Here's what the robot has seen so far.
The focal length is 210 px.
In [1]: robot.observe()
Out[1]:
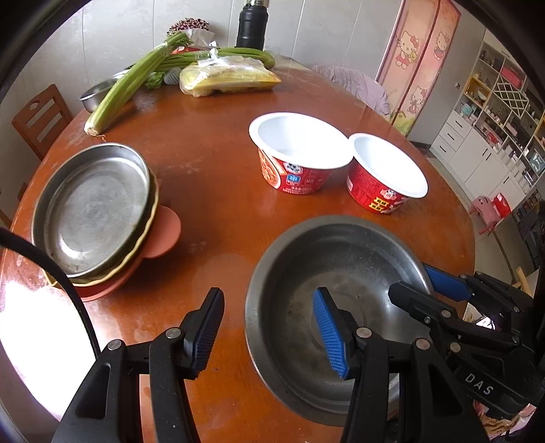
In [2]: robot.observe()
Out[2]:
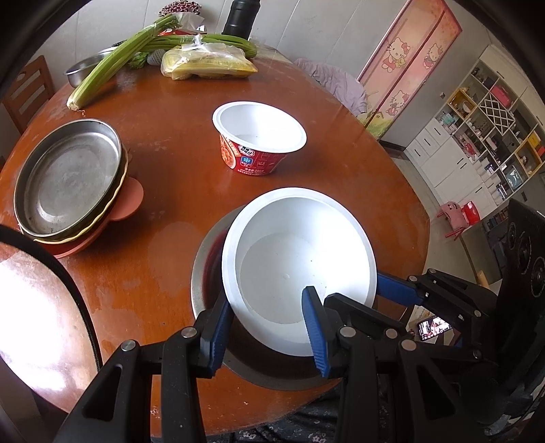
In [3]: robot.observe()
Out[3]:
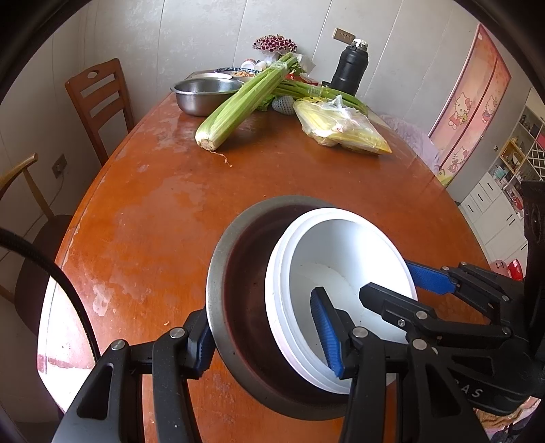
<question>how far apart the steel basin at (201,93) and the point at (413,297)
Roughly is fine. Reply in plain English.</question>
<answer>About 17 inches apart.</answer>
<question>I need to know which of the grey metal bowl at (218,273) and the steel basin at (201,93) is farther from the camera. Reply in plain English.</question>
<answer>The steel basin is the farther one.</answer>
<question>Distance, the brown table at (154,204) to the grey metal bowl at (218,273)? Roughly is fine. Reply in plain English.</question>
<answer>About 7 inches, straight-line.</answer>
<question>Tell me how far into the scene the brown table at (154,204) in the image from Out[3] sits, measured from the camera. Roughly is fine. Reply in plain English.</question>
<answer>The camera is 9 inches from the brown table at (154,204) in the image from Out[3].</answer>
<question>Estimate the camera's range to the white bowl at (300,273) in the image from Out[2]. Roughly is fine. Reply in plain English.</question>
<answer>The depth is 7 inches.</answer>
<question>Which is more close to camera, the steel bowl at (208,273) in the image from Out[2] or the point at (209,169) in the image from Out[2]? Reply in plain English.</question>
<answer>The nearer one is the steel bowl at (208,273) in the image from Out[2].</answer>
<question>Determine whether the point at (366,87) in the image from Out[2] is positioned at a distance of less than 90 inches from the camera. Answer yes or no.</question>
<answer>Yes</answer>
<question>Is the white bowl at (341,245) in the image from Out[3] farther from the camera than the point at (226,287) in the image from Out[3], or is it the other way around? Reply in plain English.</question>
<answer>the white bowl at (341,245) in the image from Out[3]</answer>
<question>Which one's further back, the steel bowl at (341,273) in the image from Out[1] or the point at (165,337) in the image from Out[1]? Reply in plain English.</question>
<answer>The steel bowl at (341,273) in the image from Out[1] sits farther back.</answer>
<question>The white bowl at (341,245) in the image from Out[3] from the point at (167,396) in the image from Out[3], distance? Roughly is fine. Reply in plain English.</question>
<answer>About 5 inches.</answer>
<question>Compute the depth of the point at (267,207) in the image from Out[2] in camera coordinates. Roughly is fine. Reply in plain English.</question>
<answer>About 5 inches.</answer>
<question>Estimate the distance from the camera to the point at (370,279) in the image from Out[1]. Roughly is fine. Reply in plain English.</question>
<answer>I'd estimate 6 inches.</answer>
